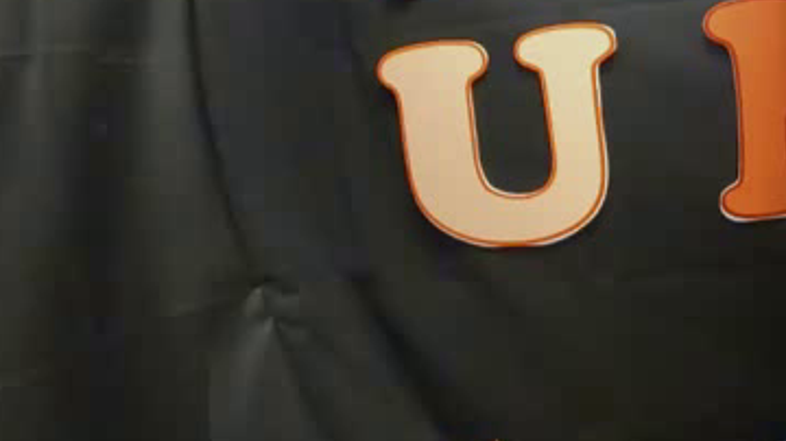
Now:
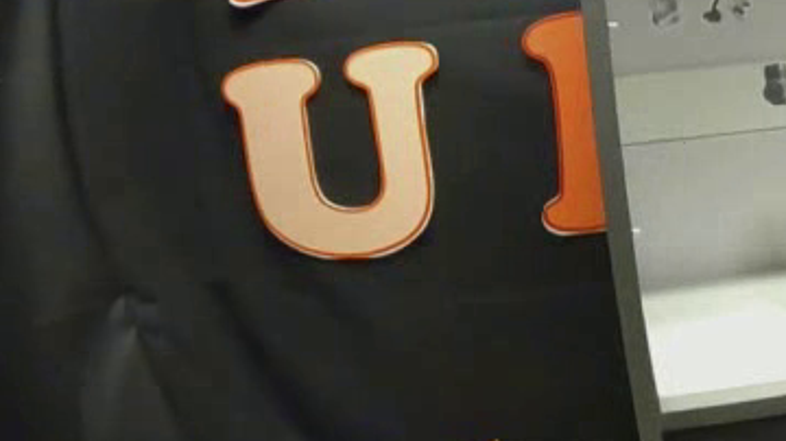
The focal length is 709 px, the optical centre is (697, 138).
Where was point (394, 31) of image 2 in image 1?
[567, 13]
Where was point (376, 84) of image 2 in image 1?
[549, 66]
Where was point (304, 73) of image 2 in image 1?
[470, 54]
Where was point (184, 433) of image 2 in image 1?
[314, 426]
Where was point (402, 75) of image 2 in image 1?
[578, 57]
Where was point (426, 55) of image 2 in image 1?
[604, 37]
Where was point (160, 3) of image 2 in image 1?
out of view
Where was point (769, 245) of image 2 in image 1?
out of view
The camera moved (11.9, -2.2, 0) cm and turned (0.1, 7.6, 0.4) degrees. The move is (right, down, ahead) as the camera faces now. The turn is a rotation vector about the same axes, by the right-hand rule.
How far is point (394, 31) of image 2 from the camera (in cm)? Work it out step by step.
In image 1: (567, 13)
Lens distortion: too large to triangulate
Depth ≈ 91.5 cm
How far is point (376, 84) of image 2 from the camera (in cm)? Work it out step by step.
In image 1: (549, 66)
Lens distortion: too large to triangulate
Depth ≈ 90.9 cm
